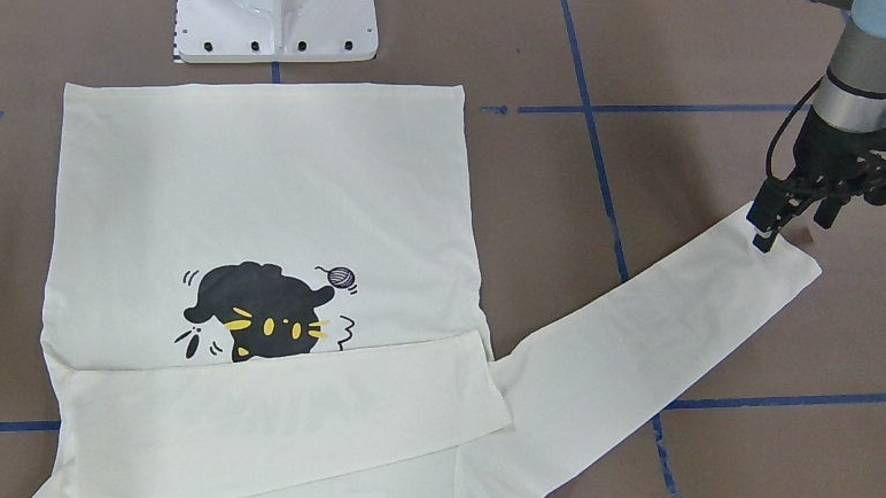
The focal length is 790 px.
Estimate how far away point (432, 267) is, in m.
0.916
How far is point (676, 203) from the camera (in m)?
0.970
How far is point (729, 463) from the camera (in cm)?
84.1
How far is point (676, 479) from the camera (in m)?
0.821
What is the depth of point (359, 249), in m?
0.919
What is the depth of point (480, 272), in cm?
91.6
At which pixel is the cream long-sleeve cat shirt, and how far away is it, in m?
(278, 381), 0.841 m
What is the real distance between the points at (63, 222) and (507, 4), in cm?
66.6
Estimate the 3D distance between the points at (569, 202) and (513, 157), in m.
0.090
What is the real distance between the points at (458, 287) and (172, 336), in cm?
32.4
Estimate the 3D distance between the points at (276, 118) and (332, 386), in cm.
35.8
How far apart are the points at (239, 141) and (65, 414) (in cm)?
39.0
